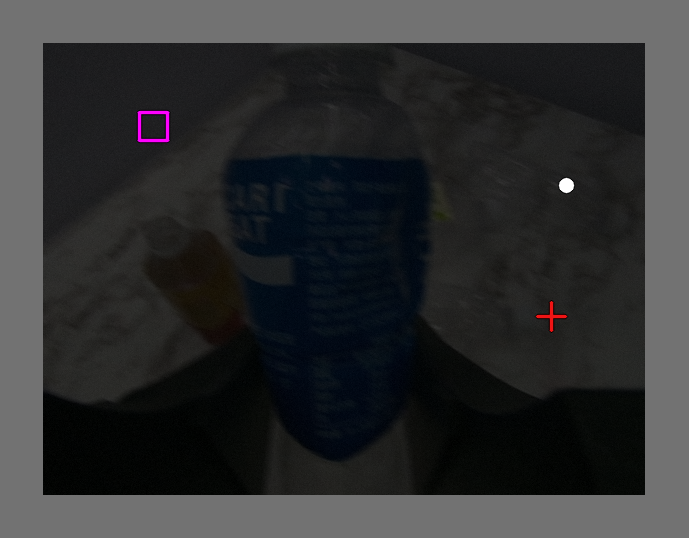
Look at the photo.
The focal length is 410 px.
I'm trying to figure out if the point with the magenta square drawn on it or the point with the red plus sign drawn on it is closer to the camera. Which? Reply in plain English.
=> The point with the red plus sign drawn on it is closest.
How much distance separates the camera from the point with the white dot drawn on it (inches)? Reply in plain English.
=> The camera is 21.2 in from the point with the white dot drawn on it.
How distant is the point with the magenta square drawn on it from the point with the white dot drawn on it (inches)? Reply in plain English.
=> About 23.6 in, straight-line.
